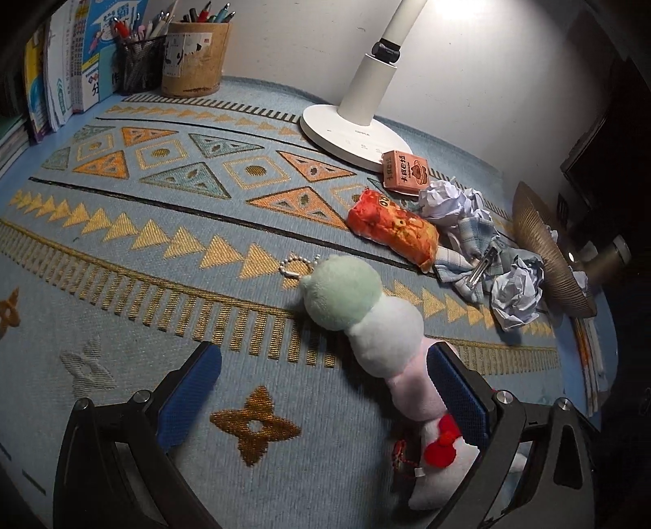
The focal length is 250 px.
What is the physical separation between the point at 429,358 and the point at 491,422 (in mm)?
53

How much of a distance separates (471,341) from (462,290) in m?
0.05

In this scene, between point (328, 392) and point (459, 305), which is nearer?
point (328, 392)

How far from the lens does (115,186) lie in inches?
5.77

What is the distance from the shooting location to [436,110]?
0.33 metres

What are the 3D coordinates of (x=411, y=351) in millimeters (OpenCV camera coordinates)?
(47, 43, 123)

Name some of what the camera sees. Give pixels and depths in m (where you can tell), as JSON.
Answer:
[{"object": "pale blue woven cloth", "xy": [134, 261], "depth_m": 0.126}, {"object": "plain off-white wall", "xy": [285, 49]}, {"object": "black mesh pen cup", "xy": [140, 63]}, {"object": "dango plush", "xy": [366, 313], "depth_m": 0.130}]

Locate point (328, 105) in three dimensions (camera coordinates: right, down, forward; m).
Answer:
(0.009, -0.245, 0.310)

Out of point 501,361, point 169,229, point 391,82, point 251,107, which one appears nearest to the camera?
point 169,229

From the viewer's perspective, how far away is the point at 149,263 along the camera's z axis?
0.13 meters

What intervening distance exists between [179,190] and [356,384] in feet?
0.61

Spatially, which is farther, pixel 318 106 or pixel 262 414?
pixel 318 106

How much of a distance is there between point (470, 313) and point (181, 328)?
0.23 metres

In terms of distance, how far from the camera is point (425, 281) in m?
0.20

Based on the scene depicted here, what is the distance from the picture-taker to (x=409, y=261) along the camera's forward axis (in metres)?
0.20

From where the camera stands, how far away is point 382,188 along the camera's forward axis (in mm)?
253

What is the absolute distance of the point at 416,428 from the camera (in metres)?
0.13

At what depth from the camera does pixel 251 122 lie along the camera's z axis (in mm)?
251
